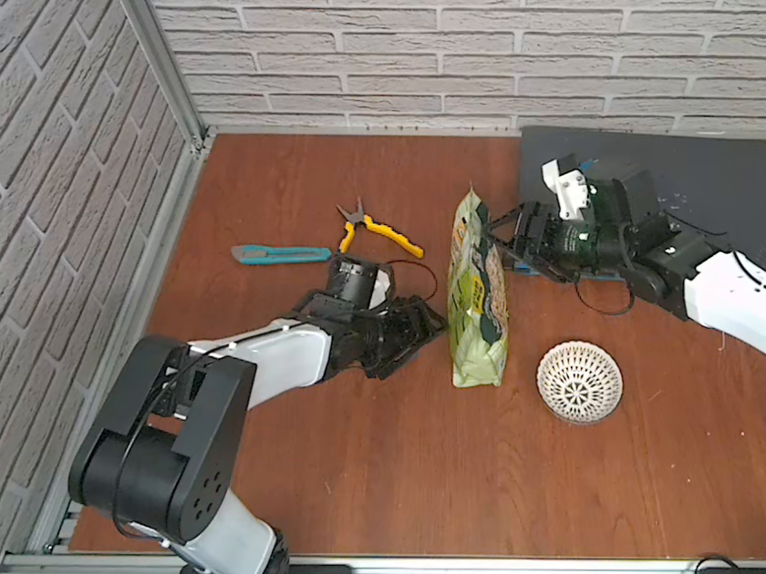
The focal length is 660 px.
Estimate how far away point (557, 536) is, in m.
0.807
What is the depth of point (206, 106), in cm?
123.1
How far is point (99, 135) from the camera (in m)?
0.960
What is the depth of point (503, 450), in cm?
87.1
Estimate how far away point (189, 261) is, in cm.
106.1
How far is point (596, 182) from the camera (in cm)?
66.9
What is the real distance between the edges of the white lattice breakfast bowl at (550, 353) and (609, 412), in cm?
10.9
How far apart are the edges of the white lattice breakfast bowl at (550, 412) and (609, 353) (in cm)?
11.3
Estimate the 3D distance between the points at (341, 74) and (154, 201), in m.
0.388
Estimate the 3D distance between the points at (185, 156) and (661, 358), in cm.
93.2
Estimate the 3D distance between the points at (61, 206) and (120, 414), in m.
0.507
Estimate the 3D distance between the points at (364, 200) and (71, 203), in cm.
42.1
